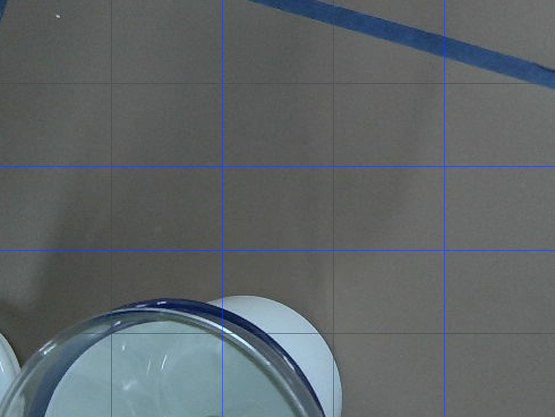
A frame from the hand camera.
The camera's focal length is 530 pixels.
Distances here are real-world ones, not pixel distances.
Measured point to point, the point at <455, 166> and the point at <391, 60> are 62 millimetres apart.
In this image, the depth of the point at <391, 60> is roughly 266 millimetres.
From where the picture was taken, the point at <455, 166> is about 255 millimetres away.
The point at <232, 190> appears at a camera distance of 278 millimetres.
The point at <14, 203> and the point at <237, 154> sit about 132 millimetres from each other.
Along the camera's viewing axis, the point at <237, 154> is 279 millimetres out.
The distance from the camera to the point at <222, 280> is 275 millimetres.
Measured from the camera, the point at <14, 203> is 303 millimetres away.
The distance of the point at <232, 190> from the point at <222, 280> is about 47 millimetres.
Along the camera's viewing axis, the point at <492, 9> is 258 millimetres out.
